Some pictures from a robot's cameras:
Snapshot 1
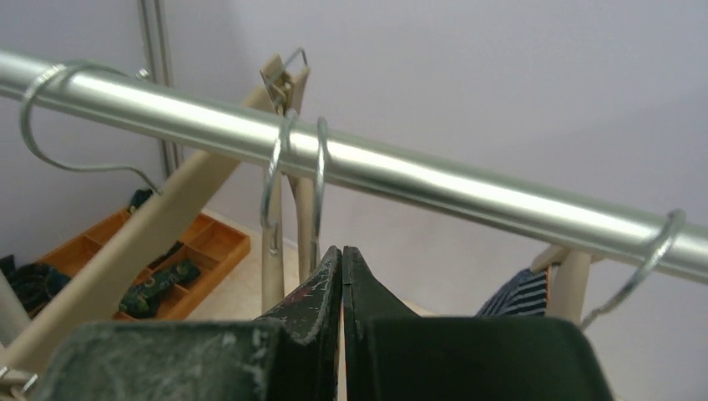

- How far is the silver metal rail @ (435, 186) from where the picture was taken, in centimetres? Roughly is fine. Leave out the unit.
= 12
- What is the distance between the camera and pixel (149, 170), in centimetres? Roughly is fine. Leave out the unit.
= 78
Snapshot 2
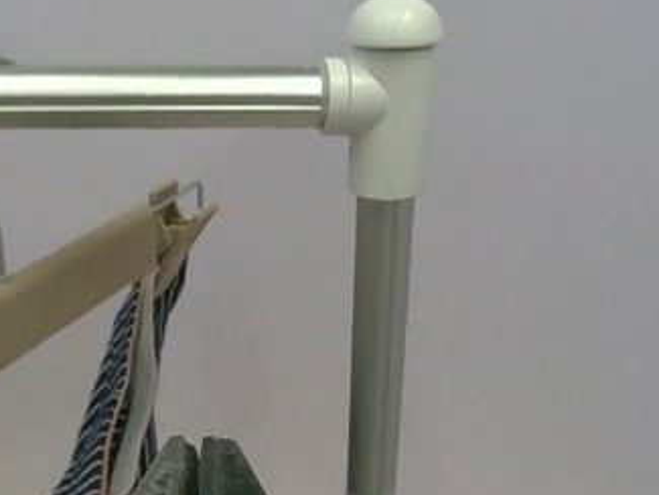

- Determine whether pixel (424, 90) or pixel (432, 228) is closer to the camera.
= pixel (424, 90)
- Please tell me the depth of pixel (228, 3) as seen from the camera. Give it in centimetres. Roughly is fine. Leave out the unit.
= 66
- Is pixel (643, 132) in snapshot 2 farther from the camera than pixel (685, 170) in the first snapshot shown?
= Yes.
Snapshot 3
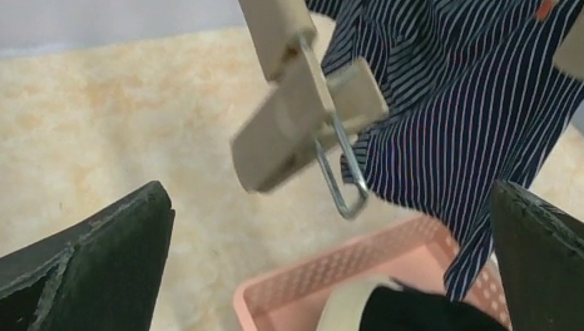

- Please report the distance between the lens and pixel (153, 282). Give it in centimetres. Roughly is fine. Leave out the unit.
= 14
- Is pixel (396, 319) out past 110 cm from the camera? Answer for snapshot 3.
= No.
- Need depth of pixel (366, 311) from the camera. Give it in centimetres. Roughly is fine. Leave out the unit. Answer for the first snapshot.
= 8
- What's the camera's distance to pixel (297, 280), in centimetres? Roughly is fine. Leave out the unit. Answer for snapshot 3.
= 55
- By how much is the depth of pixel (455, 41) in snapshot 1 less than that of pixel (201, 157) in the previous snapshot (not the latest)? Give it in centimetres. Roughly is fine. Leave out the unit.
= 21
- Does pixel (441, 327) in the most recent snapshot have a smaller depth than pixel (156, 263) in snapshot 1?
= Yes.
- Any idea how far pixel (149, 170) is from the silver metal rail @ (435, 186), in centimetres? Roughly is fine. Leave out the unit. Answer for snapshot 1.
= 81
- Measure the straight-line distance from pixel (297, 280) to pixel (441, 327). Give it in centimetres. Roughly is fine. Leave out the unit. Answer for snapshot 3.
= 15
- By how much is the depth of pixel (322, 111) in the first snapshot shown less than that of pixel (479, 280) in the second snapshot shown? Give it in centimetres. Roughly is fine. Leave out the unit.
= 11
